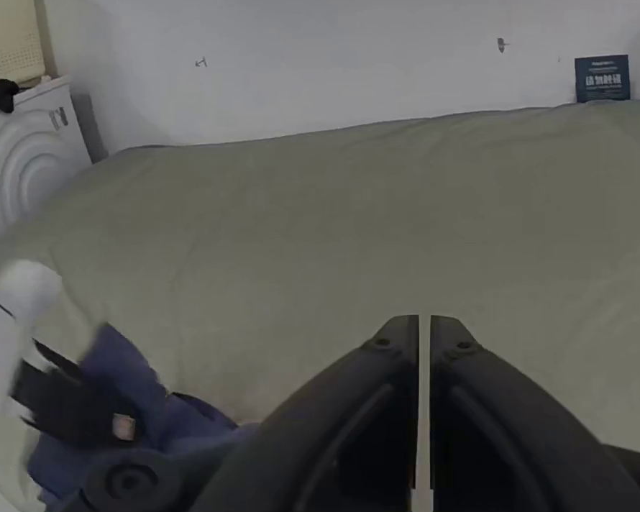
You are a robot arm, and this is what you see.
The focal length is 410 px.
Tell me if the spot at <365, 249> is farther away than the spot at <129, 119>. True or false?
False.
Tell me if the spot at <123, 167> is farther away than the spot at <538, 409>. True or false?
True.
Tell me if the spot at <309, 411> is farther away than the spot at <532, 24>. True or false?
False.
Where along the depth axis is the spot at <508, 115>, counting from the camera (centimetres)?
About 93.5 centimetres.
